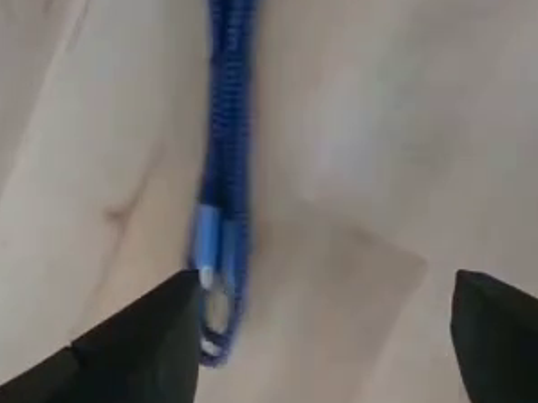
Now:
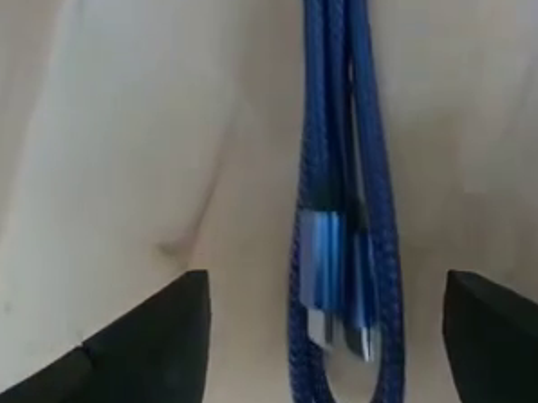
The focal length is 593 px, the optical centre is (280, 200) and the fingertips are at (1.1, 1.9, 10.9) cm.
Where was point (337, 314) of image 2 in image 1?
[214, 270]
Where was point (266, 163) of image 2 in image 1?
[180, 167]
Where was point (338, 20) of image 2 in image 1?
[228, 88]
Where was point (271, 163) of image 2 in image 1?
[183, 167]
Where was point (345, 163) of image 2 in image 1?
[226, 176]
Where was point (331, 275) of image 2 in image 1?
[211, 244]
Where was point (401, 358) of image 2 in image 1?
[240, 296]
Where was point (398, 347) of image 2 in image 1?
[239, 290]
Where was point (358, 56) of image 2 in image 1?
[238, 112]
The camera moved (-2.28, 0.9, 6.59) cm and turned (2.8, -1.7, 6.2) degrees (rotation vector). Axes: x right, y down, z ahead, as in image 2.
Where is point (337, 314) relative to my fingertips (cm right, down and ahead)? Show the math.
Match in image 1: (214, 270)
Lens distortion: small
Corrected for the turn = (214, 270) rotated by (-2.8, 1.7, -6.2) degrees = (241, 305)
Disparity in x = 241 − 337 = -96 px
Pixels from centre = 241 − 280 = -39 px
Depth = (focal length × move right − pixels from centre × move ahead) / disparity = (593 × (-2.28) − (-39) × 6.59) / (-96) = (-1352.04 − (-257.01)) / (-96) = -1095.03 / (-96) = 11.4 cm
Right of the camera = (x − centre x) × depth / focal length = (337 − 280) × 11.4 / 593 = 1.1 cm
Down from the camera = (y − centre y) × depth / focal length = (314 − 200) × 11.4 / 593 = 2.2 cm
Offset = (right, down, depth) − fingertips = (1.1, 2.2, 11.4) − (1.1, 1.9, 10.9) = (0.0, 0.3, 0.5) cm
Between the fingers? yes
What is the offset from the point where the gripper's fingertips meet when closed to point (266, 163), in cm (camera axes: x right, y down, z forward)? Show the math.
Match in image 1: (180, 167)
Lens distortion: small
Corrected for the turn = (180, 167) rotated by (-2.8, 1.7, -6.2) degrees = (197, 206)
Disparity in x = 197 − 266 = -69 px
Pixels from centre = 197 − 280 = -83 px
Depth = (focal length × move right − pixels from centre × move ahead) / disparity = (593 × (-2.28) − (-83) × 6.59) / (-69) = (-1352.04 − (-546.97)) / (-69) = -805.07 / (-69) = 11.7 cm
Right of the camera = (x − centre x) × depth / focal length = (266 − 280) × 11.7 / 593 = -0.3 cm
Down from the camera = (y − centre y) × depth / focal length = (163 − 200) × 11.7 / 593 = -0.7 cm
Offset = (right, down, depth) − fingertips = (-0.3, -0.7, 11.7) − (1.1, 1.9, 10.9) = (-1.4, -2.6, 0.8) cm
Between the fingers? no
